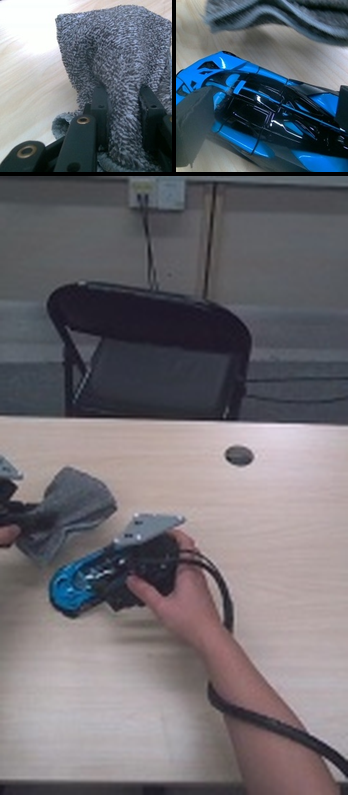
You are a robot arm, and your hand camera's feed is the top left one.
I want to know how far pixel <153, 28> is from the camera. roughly 9.7 centimeters
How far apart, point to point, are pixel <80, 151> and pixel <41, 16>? roughly 25.2 centimeters
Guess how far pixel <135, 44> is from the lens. roughly 8.2 centimeters
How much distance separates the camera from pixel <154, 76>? roughly 8.6 centimeters
